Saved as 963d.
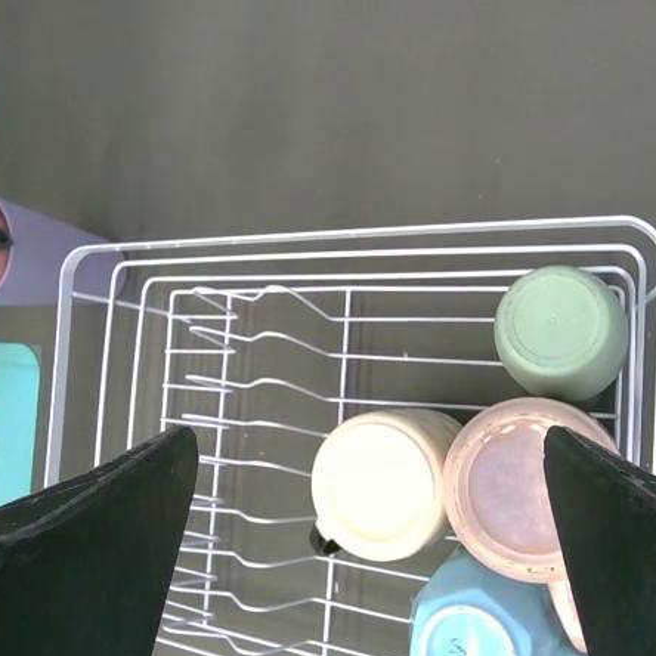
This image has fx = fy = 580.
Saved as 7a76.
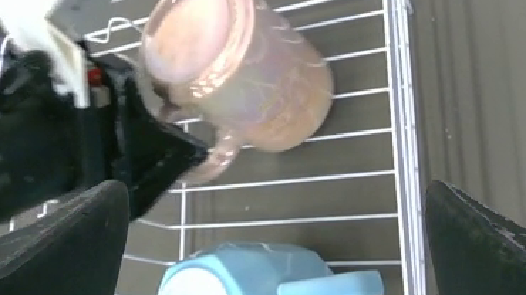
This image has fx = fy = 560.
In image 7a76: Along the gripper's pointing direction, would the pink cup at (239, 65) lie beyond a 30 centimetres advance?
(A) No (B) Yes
A
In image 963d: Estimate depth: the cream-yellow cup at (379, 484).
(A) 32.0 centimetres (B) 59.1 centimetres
A
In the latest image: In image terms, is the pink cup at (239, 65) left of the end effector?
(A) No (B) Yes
B
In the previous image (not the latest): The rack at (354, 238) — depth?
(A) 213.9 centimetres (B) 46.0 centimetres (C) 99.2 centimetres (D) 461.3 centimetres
B
